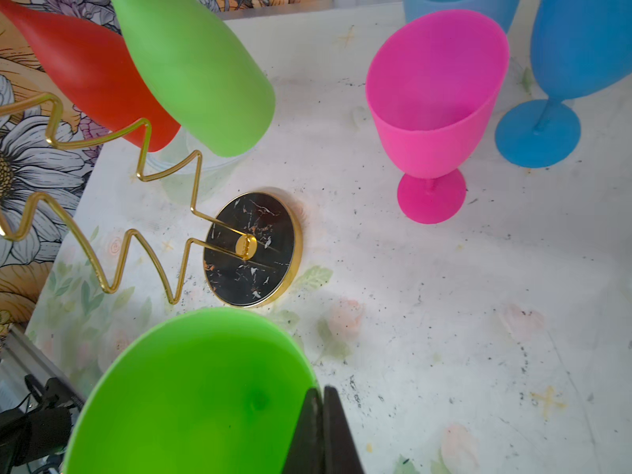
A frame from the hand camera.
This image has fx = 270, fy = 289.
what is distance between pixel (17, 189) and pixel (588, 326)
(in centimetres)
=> roughly 93.1 cm
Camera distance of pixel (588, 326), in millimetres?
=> roughly 230 mm
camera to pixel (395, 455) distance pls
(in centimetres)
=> roughly 26.1 cm
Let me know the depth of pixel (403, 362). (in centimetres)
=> roughly 27.9 cm
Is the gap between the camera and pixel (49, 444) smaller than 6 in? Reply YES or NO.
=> NO
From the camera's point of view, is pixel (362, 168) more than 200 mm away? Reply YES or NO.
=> YES
